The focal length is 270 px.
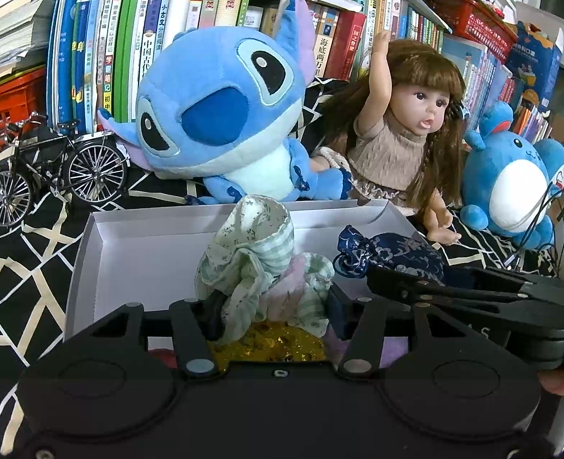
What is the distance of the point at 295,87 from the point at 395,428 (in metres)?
0.212

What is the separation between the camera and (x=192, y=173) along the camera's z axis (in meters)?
0.206

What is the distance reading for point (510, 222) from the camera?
1.078 ft

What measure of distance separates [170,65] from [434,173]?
0.308 meters

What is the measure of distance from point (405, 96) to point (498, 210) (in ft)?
0.885

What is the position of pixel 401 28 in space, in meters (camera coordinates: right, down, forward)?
(0.193, -0.322, 0.309)

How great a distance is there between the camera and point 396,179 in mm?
301

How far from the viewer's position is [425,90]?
220 mm

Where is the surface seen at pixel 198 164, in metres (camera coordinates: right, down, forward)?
(-0.063, -0.049, 0.192)

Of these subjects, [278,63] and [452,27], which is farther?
[452,27]

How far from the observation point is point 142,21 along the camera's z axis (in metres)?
0.183

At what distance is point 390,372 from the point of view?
0.177ft

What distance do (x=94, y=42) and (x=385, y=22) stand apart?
39.4cm

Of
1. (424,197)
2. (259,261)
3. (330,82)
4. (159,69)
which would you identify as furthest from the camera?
(424,197)

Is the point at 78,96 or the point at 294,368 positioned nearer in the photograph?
the point at 294,368

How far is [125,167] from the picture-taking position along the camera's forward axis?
23.4 centimetres

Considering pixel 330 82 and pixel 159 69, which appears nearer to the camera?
pixel 159 69

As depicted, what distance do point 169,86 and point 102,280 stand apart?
147 millimetres

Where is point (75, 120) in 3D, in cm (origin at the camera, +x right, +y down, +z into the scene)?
(-19.7, -10.2, 18.2)

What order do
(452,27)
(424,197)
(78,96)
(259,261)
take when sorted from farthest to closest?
(452,27)
(424,197)
(78,96)
(259,261)

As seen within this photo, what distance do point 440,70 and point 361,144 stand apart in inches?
5.13

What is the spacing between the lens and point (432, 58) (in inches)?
8.09

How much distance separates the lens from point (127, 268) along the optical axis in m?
0.180
